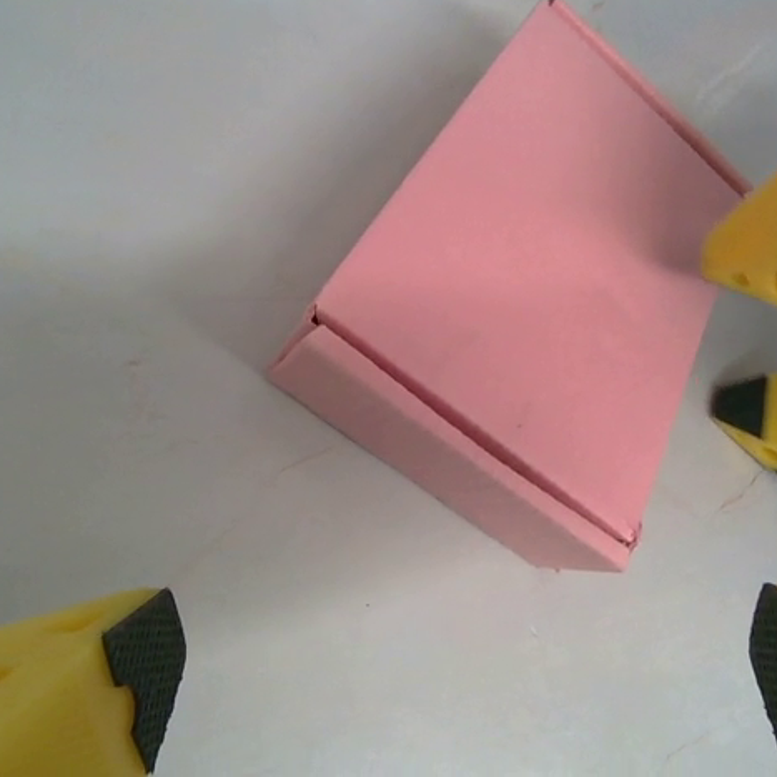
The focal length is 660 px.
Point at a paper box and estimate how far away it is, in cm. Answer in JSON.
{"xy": [501, 340], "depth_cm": 16.6}
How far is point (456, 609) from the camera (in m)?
0.186
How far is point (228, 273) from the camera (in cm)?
18.0
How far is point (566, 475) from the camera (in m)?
0.165
